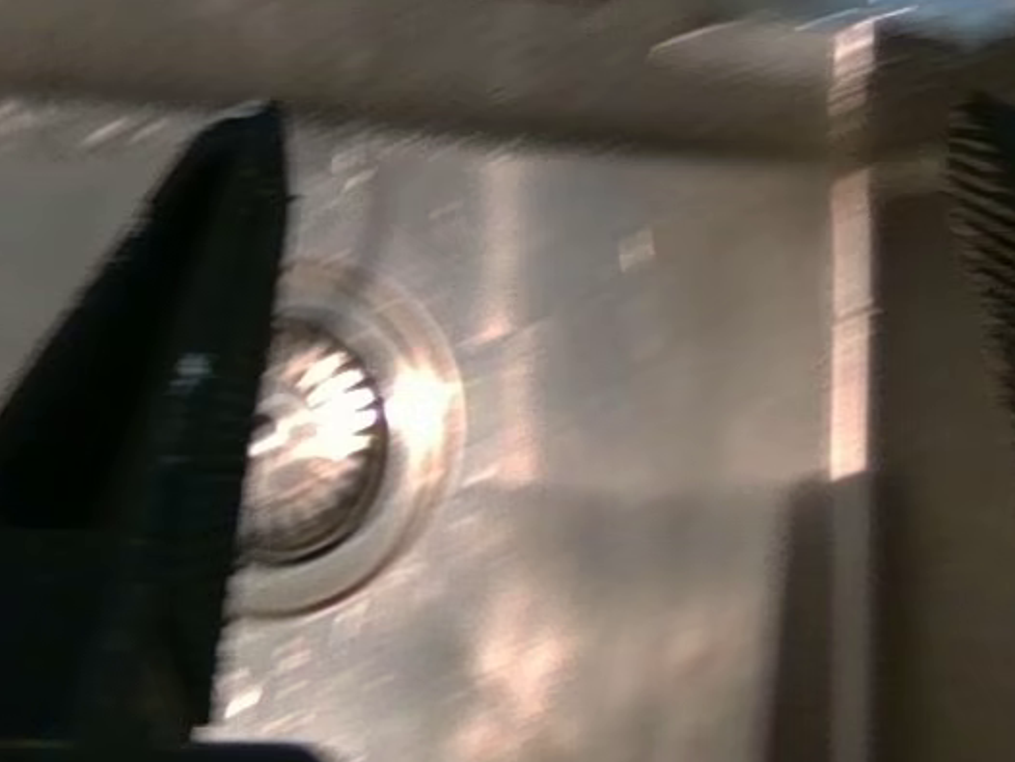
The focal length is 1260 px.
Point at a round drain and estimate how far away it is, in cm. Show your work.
Position in the image: (325, 415)
Opposite edges: (300, 560), (337, 337)
Span in pixels = sqrt((337 - 300)^2 + (560 - 337)^2) = 226 px
Real span ≈ 7.5 cm
Distance = focal length * real span / span in pixels = 1260 * 7.5 / 226 = 41.8 cm
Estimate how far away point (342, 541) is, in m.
0.425
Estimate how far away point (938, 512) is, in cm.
44.7
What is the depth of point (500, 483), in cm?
45.1
